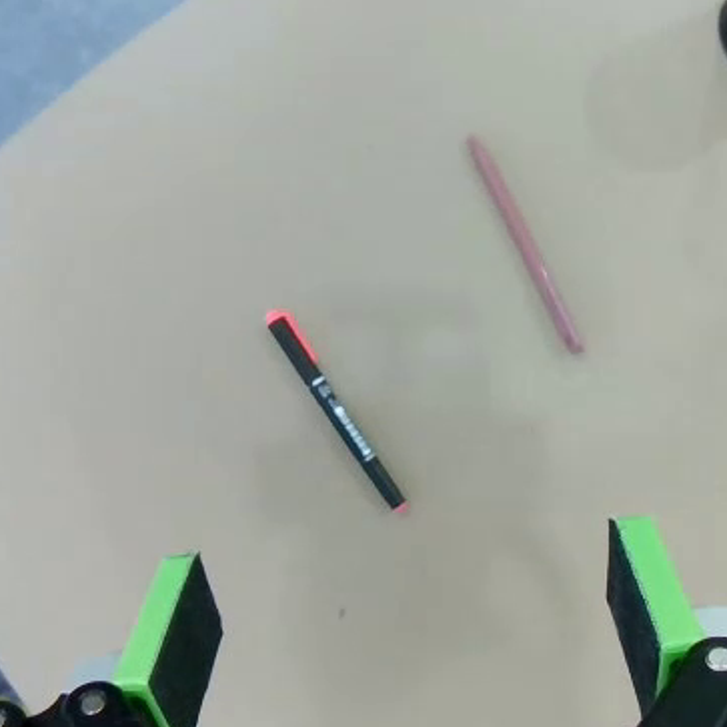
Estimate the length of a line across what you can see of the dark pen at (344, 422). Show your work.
Physical span ≈ 13.3 cm
Edge pixels: (273, 313), (400, 507)
Span in the image = sqrt((400 - 273)^2 + (507 - 313)^2) = 232 px
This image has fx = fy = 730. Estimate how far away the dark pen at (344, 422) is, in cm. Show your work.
Distance from the camera = focal length * physical span / span in the image = 730 * 13.3 / 232 = 41.8 cm
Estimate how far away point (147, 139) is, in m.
0.44
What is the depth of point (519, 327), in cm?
41.6
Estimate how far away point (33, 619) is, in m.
0.43
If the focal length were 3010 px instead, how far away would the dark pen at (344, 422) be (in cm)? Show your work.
Distance from the camera = focal length * physical span / span in the image = 3010 * 13.3 / 232 = 172.6 cm
